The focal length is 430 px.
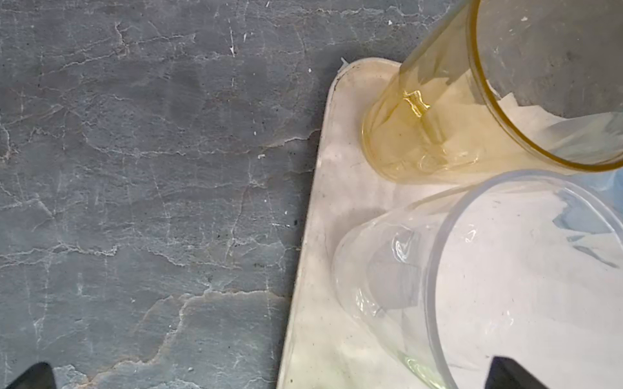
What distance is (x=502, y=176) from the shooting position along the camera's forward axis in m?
0.149

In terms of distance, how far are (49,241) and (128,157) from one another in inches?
2.43

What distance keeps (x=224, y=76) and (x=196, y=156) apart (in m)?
0.053

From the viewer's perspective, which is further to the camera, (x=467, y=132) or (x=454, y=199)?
(x=467, y=132)

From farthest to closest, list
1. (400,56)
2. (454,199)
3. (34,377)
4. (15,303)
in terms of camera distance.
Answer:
(400,56), (15,303), (454,199), (34,377)

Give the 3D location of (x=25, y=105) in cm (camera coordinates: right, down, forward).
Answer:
(-17.1, -5.0, 24.1)

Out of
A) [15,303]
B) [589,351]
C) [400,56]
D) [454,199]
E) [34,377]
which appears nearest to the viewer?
[34,377]

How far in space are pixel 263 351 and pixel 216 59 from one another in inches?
6.79

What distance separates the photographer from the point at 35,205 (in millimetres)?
238

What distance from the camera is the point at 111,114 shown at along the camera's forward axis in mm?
253

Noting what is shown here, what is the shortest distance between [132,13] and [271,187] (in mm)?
138

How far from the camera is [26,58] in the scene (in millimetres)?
243

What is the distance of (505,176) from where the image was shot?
149mm

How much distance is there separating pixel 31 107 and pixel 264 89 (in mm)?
143

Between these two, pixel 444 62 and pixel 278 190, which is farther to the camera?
pixel 278 190

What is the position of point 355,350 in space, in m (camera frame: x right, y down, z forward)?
(0.025, 0.086, 0.276)

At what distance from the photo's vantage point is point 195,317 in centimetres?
25.6

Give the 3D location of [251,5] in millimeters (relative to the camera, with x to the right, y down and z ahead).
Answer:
(-41, -122, 282)

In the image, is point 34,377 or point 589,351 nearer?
point 34,377

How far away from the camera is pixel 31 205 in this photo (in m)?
0.237

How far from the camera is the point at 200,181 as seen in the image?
0.263 m

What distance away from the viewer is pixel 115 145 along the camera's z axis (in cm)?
25.2

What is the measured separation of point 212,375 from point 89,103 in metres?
0.168
